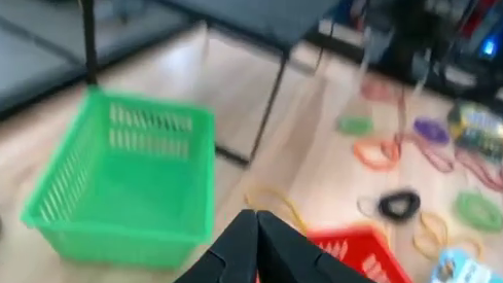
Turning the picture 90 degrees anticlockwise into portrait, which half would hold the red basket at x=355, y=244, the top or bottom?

top

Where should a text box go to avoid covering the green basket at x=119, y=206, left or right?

right

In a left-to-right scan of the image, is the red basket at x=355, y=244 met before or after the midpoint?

after

